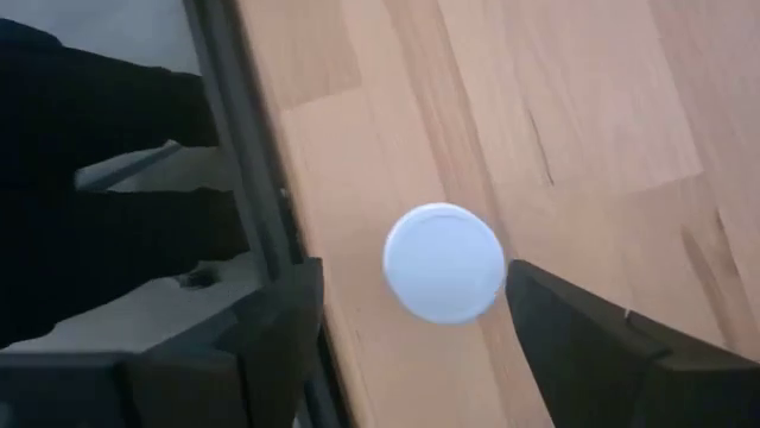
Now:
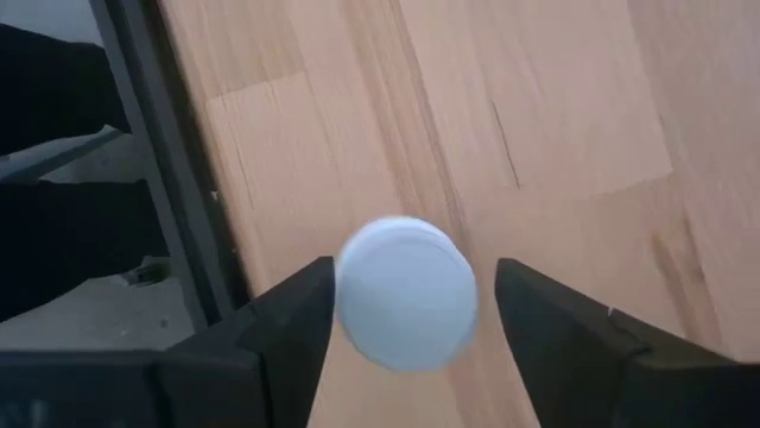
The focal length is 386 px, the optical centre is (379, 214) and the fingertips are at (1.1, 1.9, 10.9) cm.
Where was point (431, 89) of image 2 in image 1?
[473, 99]
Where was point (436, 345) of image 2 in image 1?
[468, 304]
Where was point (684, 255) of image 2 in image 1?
[716, 249]
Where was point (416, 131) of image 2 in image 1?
[459, 136]
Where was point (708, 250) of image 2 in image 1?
[739, 245]
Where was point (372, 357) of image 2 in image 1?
[415, 313]
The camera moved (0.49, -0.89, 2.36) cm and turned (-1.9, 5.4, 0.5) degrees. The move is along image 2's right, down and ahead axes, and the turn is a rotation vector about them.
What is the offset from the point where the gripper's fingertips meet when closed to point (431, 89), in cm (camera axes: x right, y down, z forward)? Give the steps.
Same point in image 1: (473, 99)
Lens distortion: small
Without the rotation = (473, 99) rotated by (1.9, -5.4, -0.5) degrees = (435, 86)
Shift in x = 435 − 431 = 4 px, too small to triangulate
Depth by eye ≈ 16.3 cm
Right of the camera = (x − centre x) × depth / focal length = (431 − 379) × 16.3 / 386 = 2.2 cm
Down from the camera = (y − centre y) × depth / focal length = (89 − 214) × 16.3 / 386 = -5.3 cm
Offset = (right, down, depth) − fingertips = (2.2, -5.3, 16.3) − (1.1, 1.9, 10.9) = (1.1, -7.2, 5.4) cm
Is that point where the fingertips would close? no
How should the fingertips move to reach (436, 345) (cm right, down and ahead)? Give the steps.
Same point in image 1: (468, 304)
Lens distortion: small
Without the rotation = (468, 304) rotated by (1.9, -5.4, -0.5) degrees = (431, 289)
Shift in y = 289 − 345 = -56 px
Pixels from centre = 289 − 214 = 75 px
Depth = (focal length × move down − pixels from centre × move ahead) / shift = (386 × (-0.89) − 75 × 2.36) / (-56) = (-343.54 − 177) / (-56) = -520.54 / (-56) = 9.3 cm
Right of the camera = (x − centre x) × depth / focal length = (436 − 379) × 9.3 / 386 = 1.4 cm
Down from the camera = (y − centre y) × depth / focal length = (345 − 214) × 9.3 / 386 = 3.2 cm
Offset = (right, down, depth) − fingertips = (1.4, 3.2, 9.3) − (1.1, 1.9, 10.9) = (0.3, 1.3, -1.6) cm
Is that point where the fingertips would close? yes
